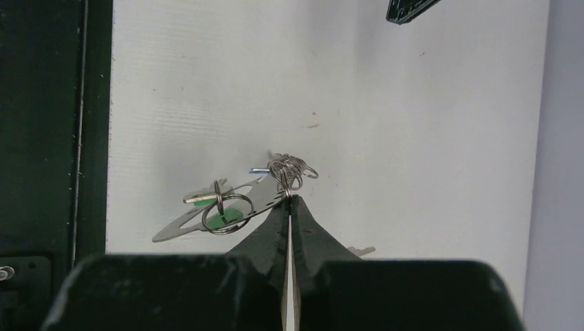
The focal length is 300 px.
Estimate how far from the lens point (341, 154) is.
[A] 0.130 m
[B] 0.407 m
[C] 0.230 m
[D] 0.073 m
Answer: [B]
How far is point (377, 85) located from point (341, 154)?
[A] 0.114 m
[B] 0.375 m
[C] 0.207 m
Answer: [A]
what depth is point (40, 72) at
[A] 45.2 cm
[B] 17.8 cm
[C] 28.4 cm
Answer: [C]
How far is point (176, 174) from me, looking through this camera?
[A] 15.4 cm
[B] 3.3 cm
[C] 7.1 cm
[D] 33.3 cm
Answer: [D]
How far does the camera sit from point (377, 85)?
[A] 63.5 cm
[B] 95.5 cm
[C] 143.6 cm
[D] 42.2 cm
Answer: [D]
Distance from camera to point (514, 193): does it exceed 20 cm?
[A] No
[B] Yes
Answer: [B]
